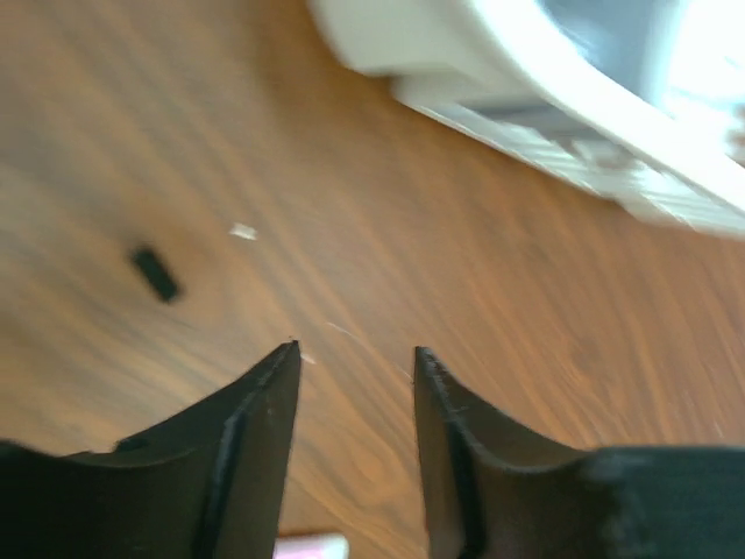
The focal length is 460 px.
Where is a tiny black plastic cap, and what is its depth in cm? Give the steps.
Position in the image: (154, 274)
Edge pixels: (136, 247), (176, 300)
Size in pixels = √((176 − 136)² + (300 − 247)²) = 66 px
True size ≈ 3.4 cm
Distance from the camera = focal length × true size ÷ size in pixels = 460 × 3.4 ÷ 66 = 23.7 cm
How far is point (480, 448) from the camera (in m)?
0.072
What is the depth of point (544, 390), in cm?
38.5
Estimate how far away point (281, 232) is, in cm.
26.4
